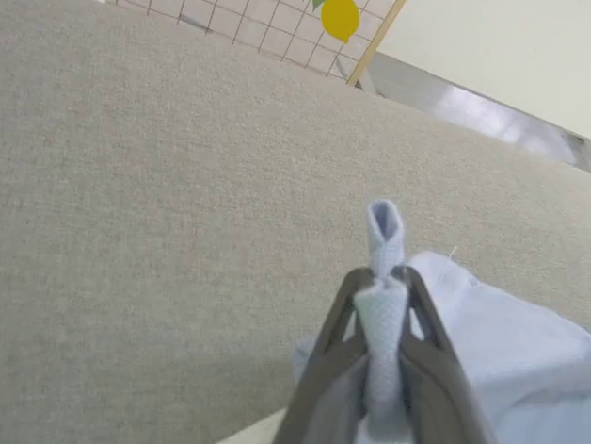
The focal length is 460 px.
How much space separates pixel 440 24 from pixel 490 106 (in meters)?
0.449

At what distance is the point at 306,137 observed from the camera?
342mm

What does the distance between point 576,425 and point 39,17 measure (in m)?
0.437

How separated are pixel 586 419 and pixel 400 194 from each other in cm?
20.9

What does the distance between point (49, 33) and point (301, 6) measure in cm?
65.7

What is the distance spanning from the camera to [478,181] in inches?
16.49

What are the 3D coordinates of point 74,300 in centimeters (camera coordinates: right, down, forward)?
(-9.3, 3.4, 20.8)

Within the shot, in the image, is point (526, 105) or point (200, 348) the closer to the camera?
point (200, 348)

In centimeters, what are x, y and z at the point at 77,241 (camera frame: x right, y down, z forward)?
(-9.8, 0.9, 22.4)

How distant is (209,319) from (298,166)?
13.2 cm

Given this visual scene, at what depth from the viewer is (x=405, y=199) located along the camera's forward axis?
0.344m

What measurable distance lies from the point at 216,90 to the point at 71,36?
0.091 meters

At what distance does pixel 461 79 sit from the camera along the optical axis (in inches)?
50.04

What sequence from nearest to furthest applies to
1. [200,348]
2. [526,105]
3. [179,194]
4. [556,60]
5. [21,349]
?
[21,349]
[200,348]
[179,194]
[556,60]
[526,105]

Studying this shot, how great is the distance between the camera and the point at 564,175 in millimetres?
550

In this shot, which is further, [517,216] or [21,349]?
[517,216]

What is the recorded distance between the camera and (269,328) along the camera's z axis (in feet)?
0.768

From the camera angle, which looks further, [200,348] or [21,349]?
[200,348]

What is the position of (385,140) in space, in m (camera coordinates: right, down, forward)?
(0.077, -0.070, 0.390)

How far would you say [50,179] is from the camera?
238 mm

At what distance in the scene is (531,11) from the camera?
111.7 centimetres

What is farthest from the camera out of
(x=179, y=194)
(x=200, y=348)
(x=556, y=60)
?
(x=556, y=60)

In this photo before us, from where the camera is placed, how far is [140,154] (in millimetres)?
269
